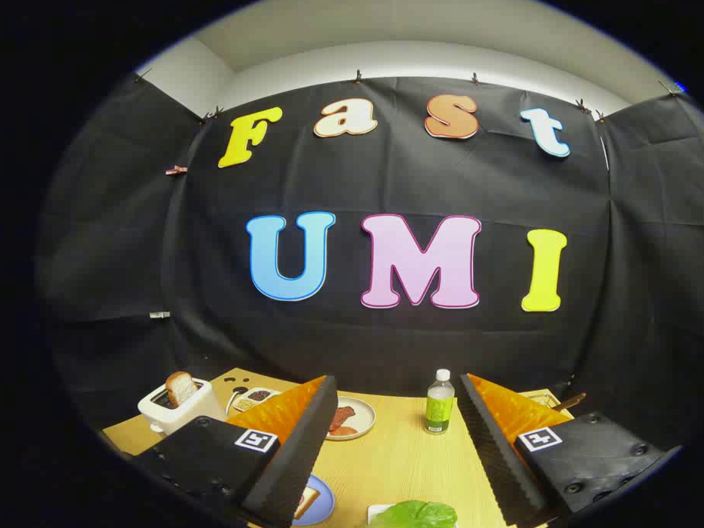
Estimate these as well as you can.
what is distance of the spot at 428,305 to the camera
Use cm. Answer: I'd estimate 71.6 centimeters.
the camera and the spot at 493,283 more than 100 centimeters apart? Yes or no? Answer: no
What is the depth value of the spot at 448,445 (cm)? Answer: Depth: 39.1 centimeters.
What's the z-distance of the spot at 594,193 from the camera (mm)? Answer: 602 millimeters from the camera.
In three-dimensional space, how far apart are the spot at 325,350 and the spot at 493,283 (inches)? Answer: Just about 23.4 inches.
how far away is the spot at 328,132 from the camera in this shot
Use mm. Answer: Around 826 millimeters.
